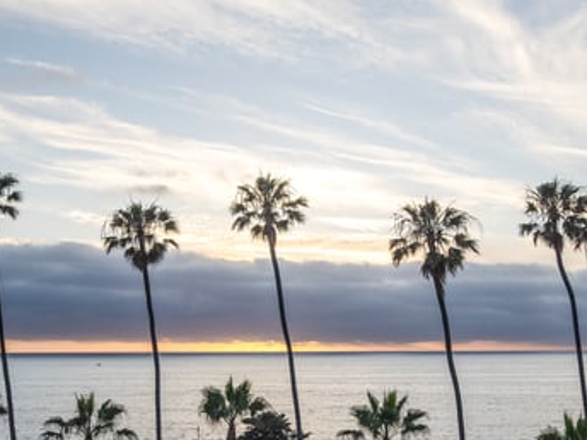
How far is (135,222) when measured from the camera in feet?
181

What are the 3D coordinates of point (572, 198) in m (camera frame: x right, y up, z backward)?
(15.51, 1.19, -50.11)

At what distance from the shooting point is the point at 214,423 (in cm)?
5263

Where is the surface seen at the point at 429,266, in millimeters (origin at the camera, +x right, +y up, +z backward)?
(7611, -2635, -50858)

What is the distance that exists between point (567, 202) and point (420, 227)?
826cm

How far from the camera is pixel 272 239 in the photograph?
54.5 meters

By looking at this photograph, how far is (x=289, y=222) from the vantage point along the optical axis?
54729 millimetres

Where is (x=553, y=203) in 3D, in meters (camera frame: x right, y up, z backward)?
(14.54, 0.91, -50.40)

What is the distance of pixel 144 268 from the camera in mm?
55276

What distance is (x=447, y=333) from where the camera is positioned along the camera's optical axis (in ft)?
164

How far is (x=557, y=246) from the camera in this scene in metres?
50.1

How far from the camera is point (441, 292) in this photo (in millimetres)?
50929

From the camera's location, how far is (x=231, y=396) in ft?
169
